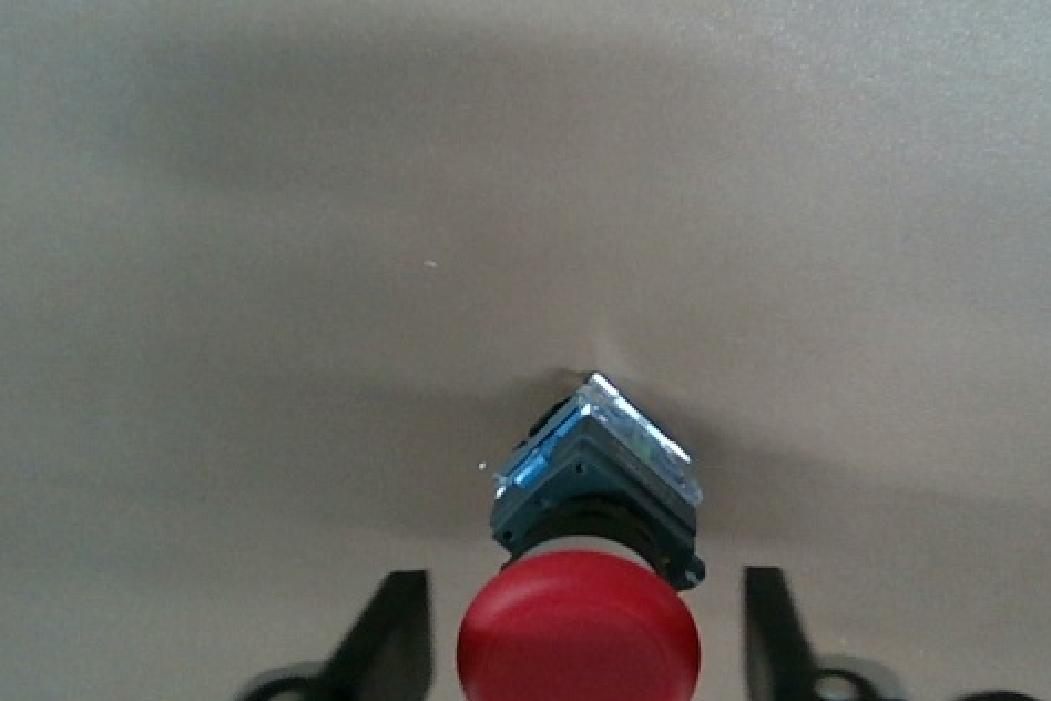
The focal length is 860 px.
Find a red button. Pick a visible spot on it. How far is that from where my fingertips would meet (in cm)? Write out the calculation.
Where the fingertips would meet: at (587, 612), depth ~ 16.4 cm
Red button: at (577, 644), depth ~ 12.7 cm
Ahead = object depth - fingertip depth = 12.7 - 16.4 = -3.7 cm
Right of the fingertips ~ 0.1 cm
Down from the fingertips ~ -0.9 cm
Straight-line distance = sqrt(ahead**2 + right**2 + down**2) = sqrt((-3.7)**2 + 0.1**2 + (-0.9)**2) = 3.8 cm
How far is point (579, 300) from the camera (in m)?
0.193
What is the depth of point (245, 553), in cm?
21.0
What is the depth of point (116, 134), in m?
0.183
